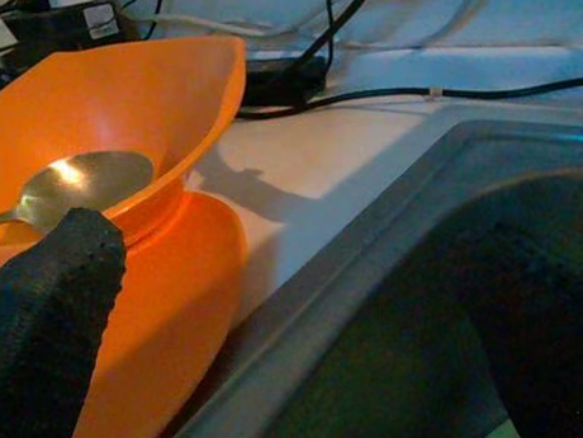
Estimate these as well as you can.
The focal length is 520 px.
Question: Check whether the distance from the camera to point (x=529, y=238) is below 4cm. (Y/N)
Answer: N.

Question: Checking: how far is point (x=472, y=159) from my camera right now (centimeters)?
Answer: Approximately 31.9cm.

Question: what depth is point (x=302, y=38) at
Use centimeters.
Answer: Point (x=302, y=38) sits about 46.8cm away.

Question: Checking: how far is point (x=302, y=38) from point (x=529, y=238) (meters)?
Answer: The distance is about 0.417m.

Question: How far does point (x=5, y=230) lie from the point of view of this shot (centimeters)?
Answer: That's 24.3cm.

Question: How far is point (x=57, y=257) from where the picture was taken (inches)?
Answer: That's 3.1in.

